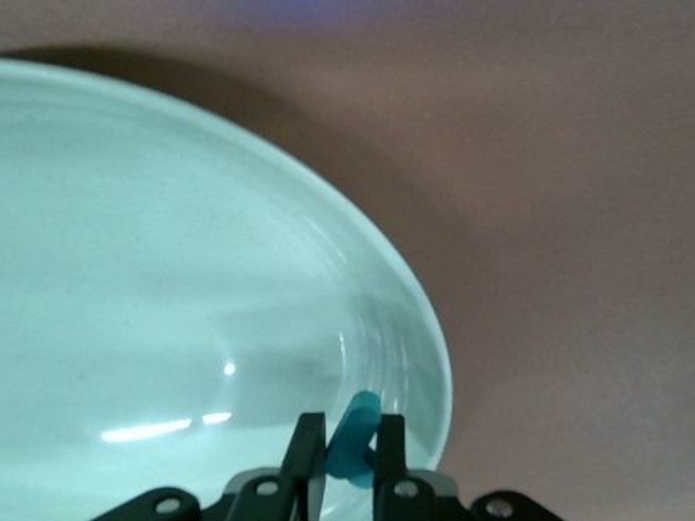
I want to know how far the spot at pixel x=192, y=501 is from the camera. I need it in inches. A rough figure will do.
5

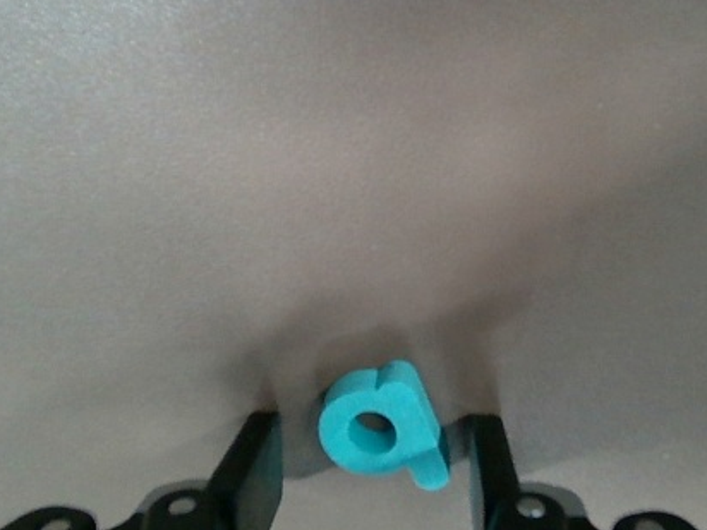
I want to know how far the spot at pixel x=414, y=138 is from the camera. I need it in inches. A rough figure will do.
5

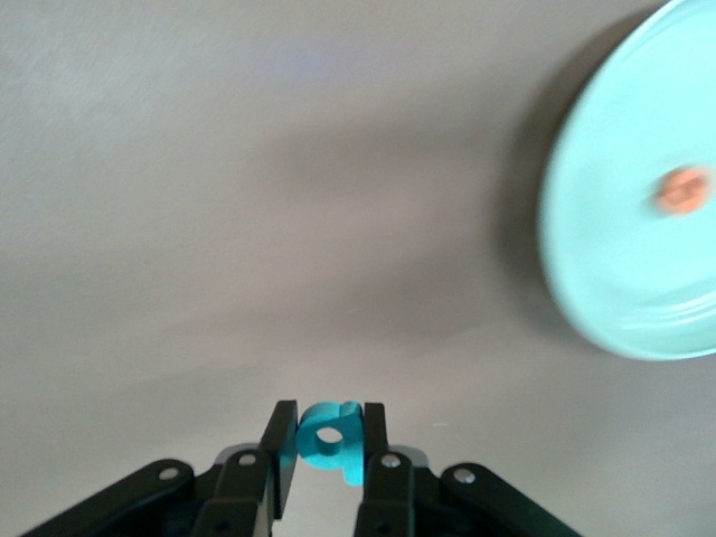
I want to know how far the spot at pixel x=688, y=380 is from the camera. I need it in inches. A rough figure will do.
11

